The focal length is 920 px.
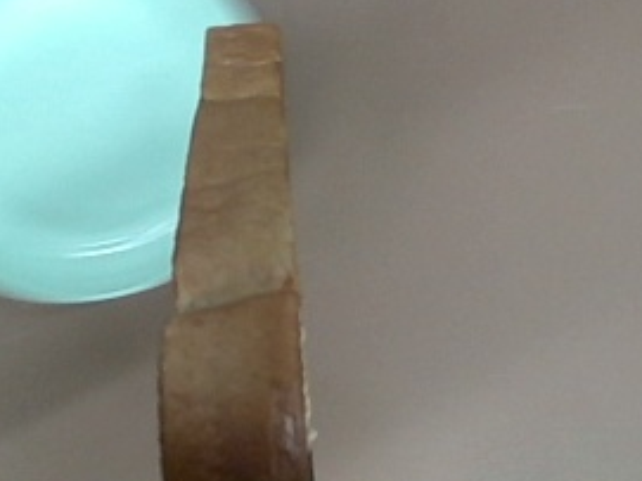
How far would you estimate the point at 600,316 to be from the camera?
58.9 cm

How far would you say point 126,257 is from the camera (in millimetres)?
505

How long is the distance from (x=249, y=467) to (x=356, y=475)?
497 mm

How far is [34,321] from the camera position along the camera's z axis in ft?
1.72

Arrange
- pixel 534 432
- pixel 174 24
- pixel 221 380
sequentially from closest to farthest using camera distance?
1. pixel 221 380
2. pixel 174 24
3. pixel 534 432

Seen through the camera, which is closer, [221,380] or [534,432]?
[221,380]

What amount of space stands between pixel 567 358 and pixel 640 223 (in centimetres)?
9.8

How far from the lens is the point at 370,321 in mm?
561

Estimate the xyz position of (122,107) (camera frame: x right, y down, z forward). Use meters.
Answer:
(-0.105, -0.071, 0.479)

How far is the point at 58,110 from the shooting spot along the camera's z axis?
1.555ft

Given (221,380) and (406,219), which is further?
(406,219)

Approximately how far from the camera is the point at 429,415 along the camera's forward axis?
59.5 cm

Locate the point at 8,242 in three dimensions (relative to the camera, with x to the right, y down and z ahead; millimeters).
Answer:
(-166, 1, 486)

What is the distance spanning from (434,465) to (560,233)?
17.2 centimetres

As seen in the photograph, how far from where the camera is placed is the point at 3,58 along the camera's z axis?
0.46 meters

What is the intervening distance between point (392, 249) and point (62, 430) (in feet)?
0.73

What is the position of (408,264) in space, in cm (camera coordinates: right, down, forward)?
(5.2, 1.3, 55.1)

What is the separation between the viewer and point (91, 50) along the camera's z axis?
0.46m

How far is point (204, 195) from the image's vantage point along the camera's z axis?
0.15 metres

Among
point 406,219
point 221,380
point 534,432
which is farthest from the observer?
point 534,432

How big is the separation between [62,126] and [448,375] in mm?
280

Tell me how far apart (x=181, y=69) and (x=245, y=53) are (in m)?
0.28
